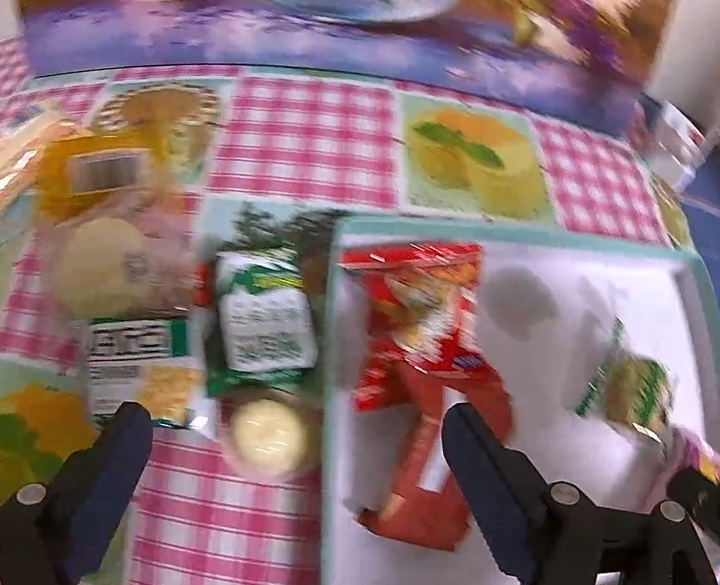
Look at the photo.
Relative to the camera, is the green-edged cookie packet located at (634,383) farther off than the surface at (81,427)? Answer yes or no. Yes
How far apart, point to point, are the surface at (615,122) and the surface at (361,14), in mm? Best guess: 251 millimeters.
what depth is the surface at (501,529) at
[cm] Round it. Maybe 8 centimeters.
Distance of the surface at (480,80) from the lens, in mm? Approximately 313 millimeters.
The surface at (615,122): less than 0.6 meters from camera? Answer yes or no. Yes
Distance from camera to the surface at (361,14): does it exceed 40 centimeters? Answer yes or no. No
